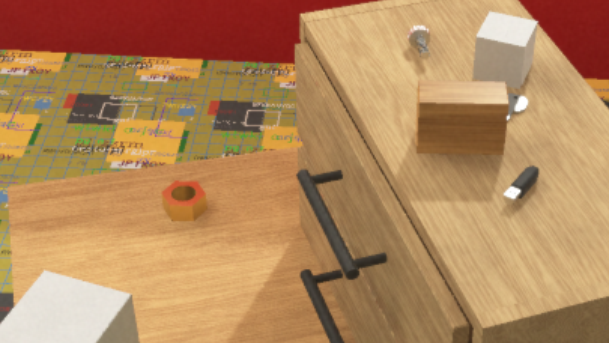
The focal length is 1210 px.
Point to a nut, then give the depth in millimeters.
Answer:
(184, 200), 1253 millimeters

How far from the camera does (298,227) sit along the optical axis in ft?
3.995

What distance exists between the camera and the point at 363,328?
1038mm

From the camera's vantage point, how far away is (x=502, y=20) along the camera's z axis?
990mm

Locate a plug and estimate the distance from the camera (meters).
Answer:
[522,184], 0.872 meters

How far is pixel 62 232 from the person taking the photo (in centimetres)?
121.9

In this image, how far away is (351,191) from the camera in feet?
3.227

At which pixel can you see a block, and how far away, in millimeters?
(462,118), 897 millimeters
